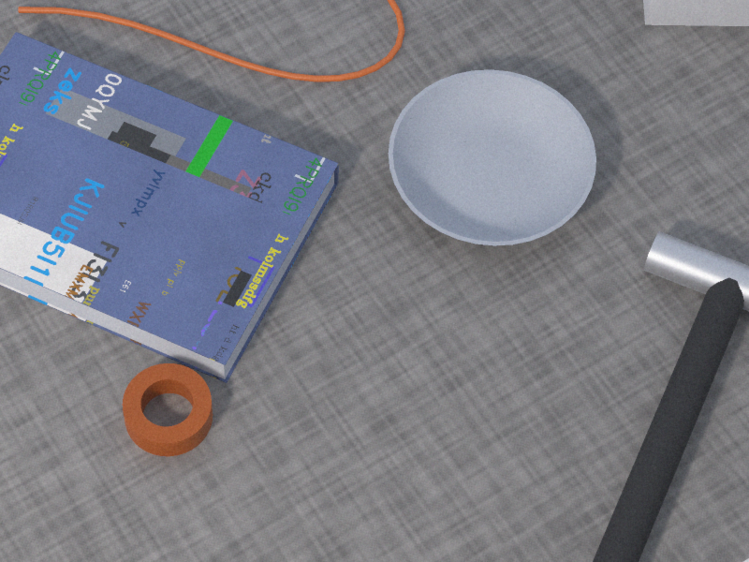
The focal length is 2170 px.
(1) Checking: how far is the bowl at pixel (491, 157) from my camera right now, in metres?
Solution: 1.44
(2) Checking: how far is pixel (201, 454) from my camera right now, in metres?
Solution: 1.33
(3) Checking: how far is the book at pixel (146, 207) from my camera right now, in metres?
Solution: 1.39
(4) Checking: how far is pixel (70, 115) from my camera right now, in metres?
Solution: 1.42
(5) Checking: how far is pixel (274, 157) from my camera right now, in metres?
Solution: 1.41
(6) Checking: how far is pixel (464, 437) from my camera right now, in metres?
Solution: 1.34
(7) Is the separation between pixel (317, 163) and the camera under 2 meters?
Solution: Yes
(8) Find the depth of pixel (210, 485). Report lengths in metres.
Solution: 1.32
